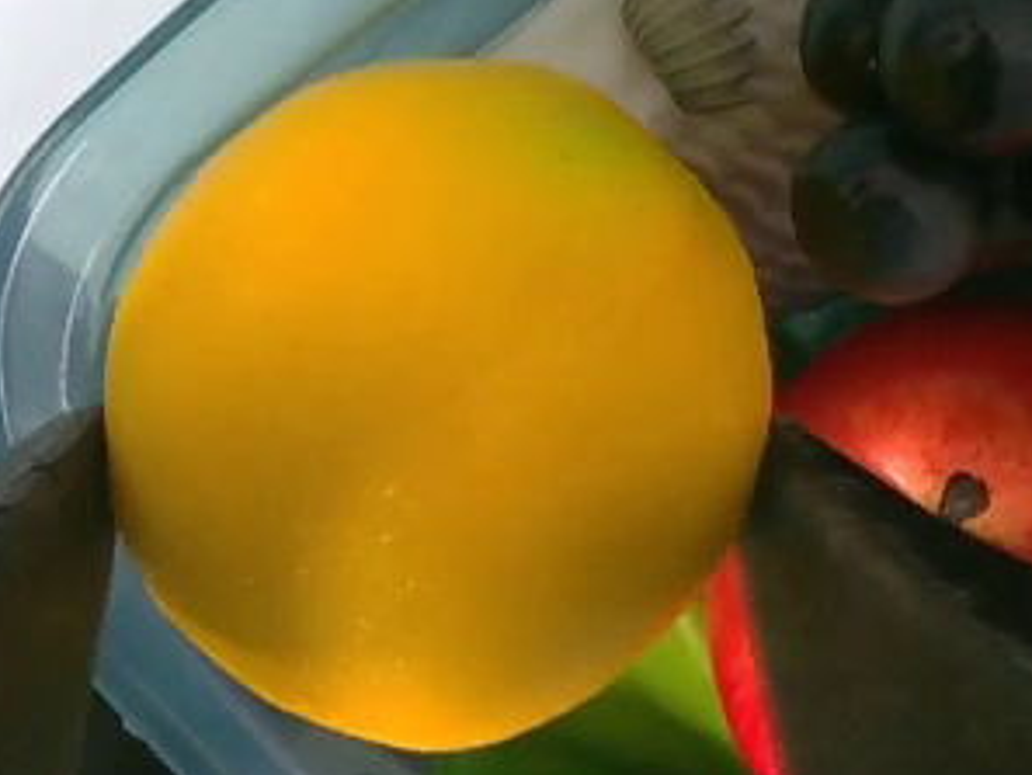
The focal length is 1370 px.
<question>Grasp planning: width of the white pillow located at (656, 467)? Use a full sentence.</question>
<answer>I can't see the white pillow here.</answer>
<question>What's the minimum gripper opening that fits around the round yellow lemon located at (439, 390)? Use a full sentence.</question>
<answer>The span of the round yellow lemon located at (439, 390) from edge to edge is 6.4 centimeters.</answer>
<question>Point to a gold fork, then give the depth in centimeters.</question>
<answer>I can't answer that: there isn't a gold fork in the photo.</answer>
